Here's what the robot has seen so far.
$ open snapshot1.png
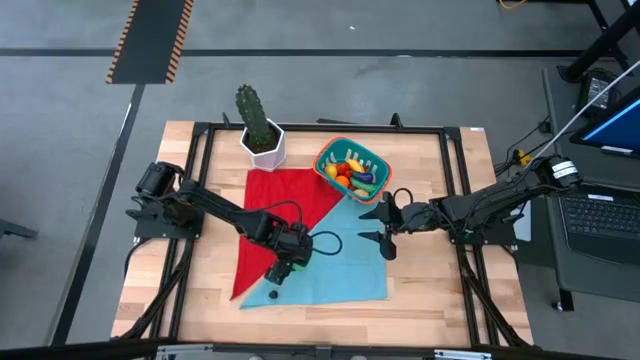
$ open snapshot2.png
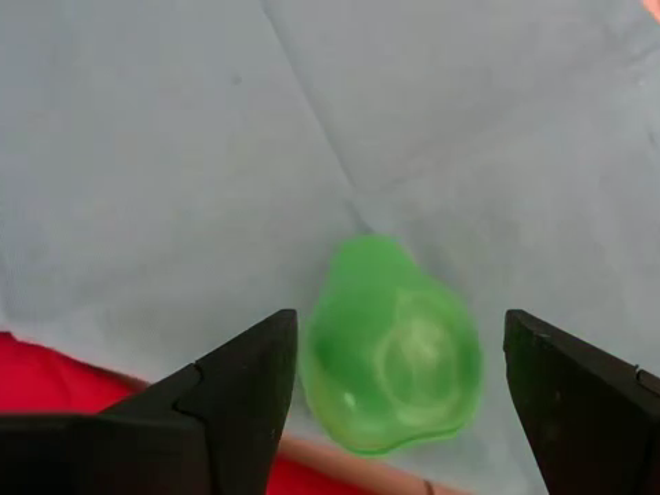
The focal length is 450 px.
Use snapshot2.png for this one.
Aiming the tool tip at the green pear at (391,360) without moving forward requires 0.4 cm to the left and 0.1 cm down.
